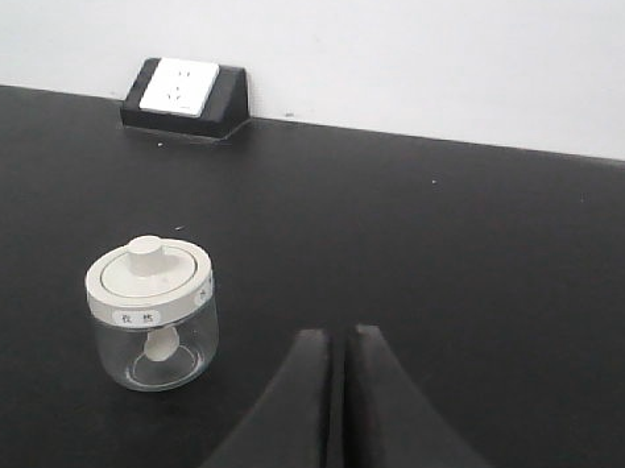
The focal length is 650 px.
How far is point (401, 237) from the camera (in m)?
0.626
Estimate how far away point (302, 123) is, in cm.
87.7
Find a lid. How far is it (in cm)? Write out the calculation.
Location: (150, 281)
Edge pixels: (86, 282), (212, 282)
Span in pixels = 212 - 86 = 126 px
True span ≈ 8.0 cm
Depth = focal length · true span / span in pixels = 650 · 8.0 / 126 = 41.3 cm
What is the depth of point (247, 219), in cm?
65.3
